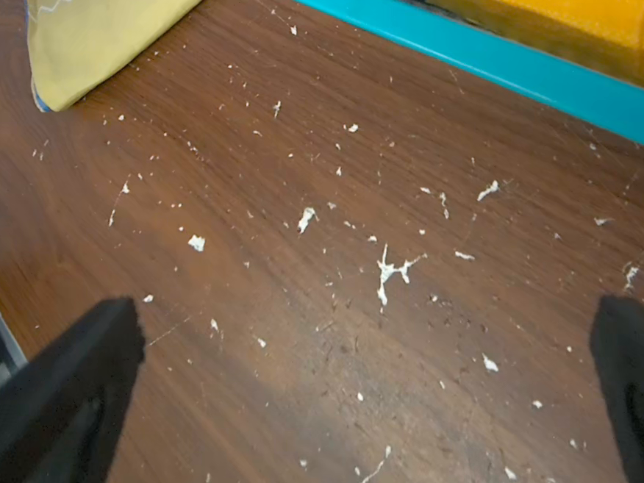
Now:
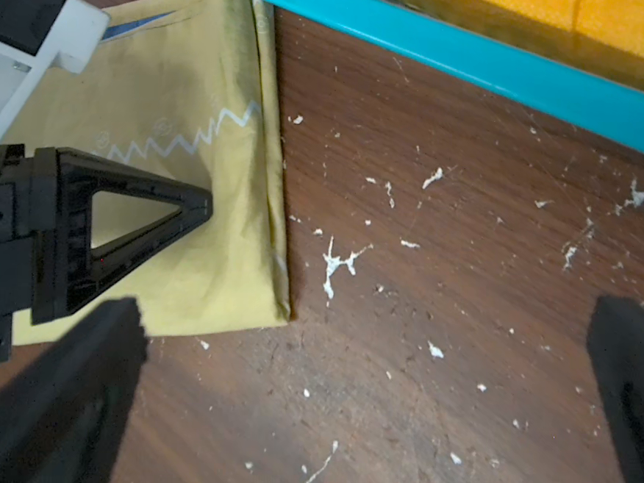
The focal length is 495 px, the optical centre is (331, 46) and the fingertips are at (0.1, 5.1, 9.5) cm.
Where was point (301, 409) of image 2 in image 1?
[354, 411]
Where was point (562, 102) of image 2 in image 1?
[622, 119]
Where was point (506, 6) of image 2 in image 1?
[570, 24]
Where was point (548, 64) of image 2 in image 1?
[609, 81]
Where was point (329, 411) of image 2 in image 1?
[383, 416]
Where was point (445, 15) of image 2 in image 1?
[504, 31]
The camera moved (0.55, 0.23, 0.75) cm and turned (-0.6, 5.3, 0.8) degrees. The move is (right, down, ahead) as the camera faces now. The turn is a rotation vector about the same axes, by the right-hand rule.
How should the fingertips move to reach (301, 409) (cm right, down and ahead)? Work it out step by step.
In image 1: (354, 411)
Lens distortion: small
Corrected for the turn = (354, 411) rotated by (0.6, -5.3, -0.8) degrees = (313, 403)
Shift in x = 313 - 301 = 12 px
Pixels from centre = 313 - 331 = -18 px
Depth = (focal length · move right - pixels from centre · move ahead) / shift = (495 · 0.55 - (-18) · 0.75) / 12 = (272.25 - (-13.5)) / 12 = 285.75 / 12 = 23.8 cm
Right of the camera ≈ -1.5 cm
Down from the camera ≈ 16.3 cm
Offset = (right, down, depth) - fingertips = (-1.5, 16.3, 23.8) - (0.1, 5.1, 9.5) = (-1.6, 11.2, 14.3) cm
Between the fingers? no
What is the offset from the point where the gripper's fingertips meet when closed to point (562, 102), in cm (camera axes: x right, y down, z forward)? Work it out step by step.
In image 1: (622, 119)
Lens distortion: small
Corrected for the turn = (622, 119) rotated by (0.6, -5.3, -0.8) degrees = (564, 107)
Shift in y = 107 - 102 = 5 px, too small to triangulate
Depth ≈ 14.0 cm
Right of the camera = (x - centre x) · depth / focal length = (562 - 331) · 14.0 / 495 = 6.5 cm
Down from the camera = (y - centre y) · depth / focal length = (102 - 46) · 14.0 / 495 = 1.6 cm
Offset = (right, down, depth) - fingertips = (6.5, 1.6, 14.0) - (0.1, 5.1, 9.5) = (6.4, -3.5, 4.5) cm
Between the fingers? no
